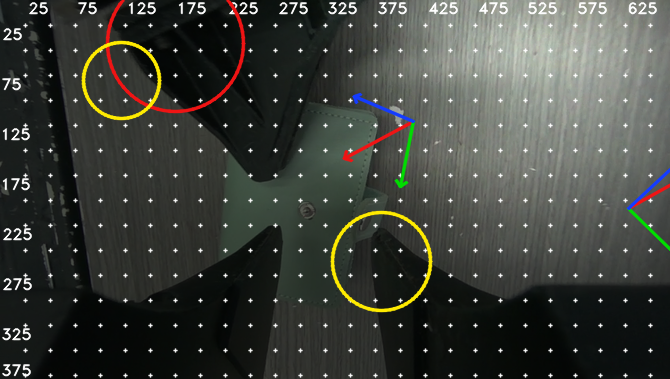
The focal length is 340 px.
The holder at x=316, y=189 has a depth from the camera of 17.1 centimetres.
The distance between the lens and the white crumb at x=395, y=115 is 18.7 centimetres.
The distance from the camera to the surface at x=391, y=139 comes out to 19.0 centimetres.
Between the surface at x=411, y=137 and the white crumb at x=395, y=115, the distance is 1.5 centimetres.
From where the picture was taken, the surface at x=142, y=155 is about 20.0 centimetres away.
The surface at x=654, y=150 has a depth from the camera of 18.3 centimetres.
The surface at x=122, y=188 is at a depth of 20.5 centimetres.
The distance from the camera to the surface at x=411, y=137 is 18.9 centimetres.
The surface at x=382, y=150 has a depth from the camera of 19.1 centimetres.
